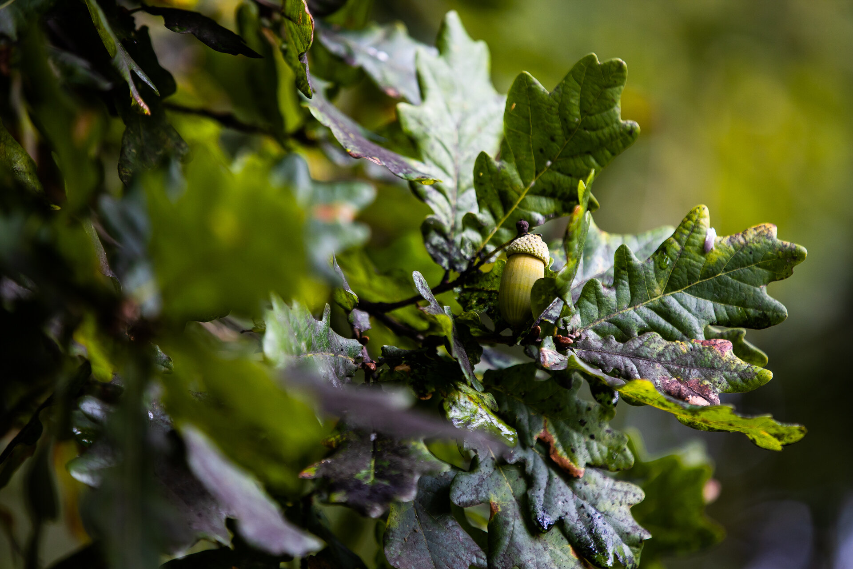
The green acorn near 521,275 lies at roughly 20.9 centimetres from the camera.
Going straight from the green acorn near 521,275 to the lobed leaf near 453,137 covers 6.6 centimetres.
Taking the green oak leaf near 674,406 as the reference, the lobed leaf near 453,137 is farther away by 6.5 centimetres.
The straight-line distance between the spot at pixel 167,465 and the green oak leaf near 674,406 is 12.1 centimetres.
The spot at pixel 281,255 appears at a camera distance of 13.8 centimetres.
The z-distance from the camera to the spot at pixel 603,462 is 21.2 centimetres.
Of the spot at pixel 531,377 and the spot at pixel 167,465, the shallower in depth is the spot at pixel 167,465.
